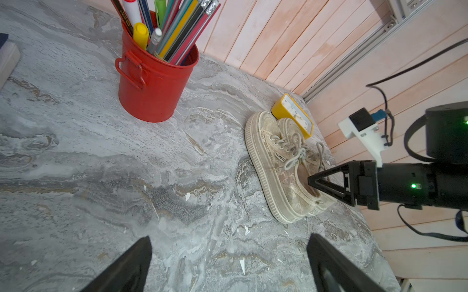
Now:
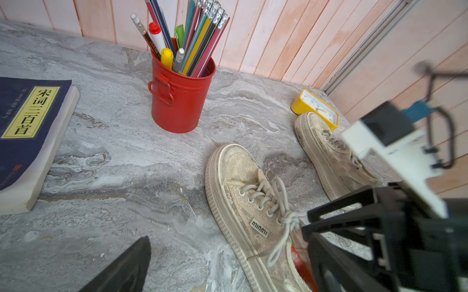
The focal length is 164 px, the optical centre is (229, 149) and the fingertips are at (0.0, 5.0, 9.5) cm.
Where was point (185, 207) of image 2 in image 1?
[148, 207]
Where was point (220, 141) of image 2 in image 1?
[195, 137]
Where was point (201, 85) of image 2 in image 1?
[180, 74]
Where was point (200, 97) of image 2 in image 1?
[177, 87]
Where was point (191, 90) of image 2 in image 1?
[168, 78]
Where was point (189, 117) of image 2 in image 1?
[163, 107]
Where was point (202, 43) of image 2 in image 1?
[186, 27]
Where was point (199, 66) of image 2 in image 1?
[179, 52]
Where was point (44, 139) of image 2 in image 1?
out of view
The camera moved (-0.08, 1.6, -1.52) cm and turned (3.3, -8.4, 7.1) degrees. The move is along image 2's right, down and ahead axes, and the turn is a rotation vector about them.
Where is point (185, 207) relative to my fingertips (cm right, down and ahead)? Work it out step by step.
In image 1: (148, 207)
Lens distortion: small
With the camera's turn undone = (148, 207) rotated by (-3.3, 8.4, -7.1) degrees = (182, 222)
Disparity in y = 222 - 207 = 15 px
Pixels from centre = 222 - 149 = 73 px
Depth = (focal length · move down - pixels from centre · move ahead) / disparity = (164 · 1.6 - 73 · (-1.52)) / 15 = (262.4 - (-110.96)) / 15 = 373.36 / 15 = 24.9 cm
Right of the camera ≈ -6.6 cm
Down from the camera ≈ 8.3 cm
Offset = (right, down, depth) - fingertips = (-6.6, 8.3, 24.9) - (0.0, 5.0, 9.5) = (-6.6, 3.3, 15.4) cm
Is that point where the fingertips would close? no
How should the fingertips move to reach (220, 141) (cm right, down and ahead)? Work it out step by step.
In image 1: (195, 137)
Lens distortion: small
With the camera's turn undone = (195, 137) rotated by (-3.3, 8.4, -7.1) degrees = (219, 149)
Disparity in y = 149 - 141 = 8 px, too small to triangulate
Estimated depth ≈ 33.2 cm
Right of the camera ≈ -1.9 cm
Down from the camera ≈ -1.4 cm
Offset = (right, down, depth) - fingertips = (-1.9, -1.4, 33.2) - (0.0, 5.0, 9.5) = (-1.9, -6.4, 23.7) cm
Is that point where the fingertips would close? no
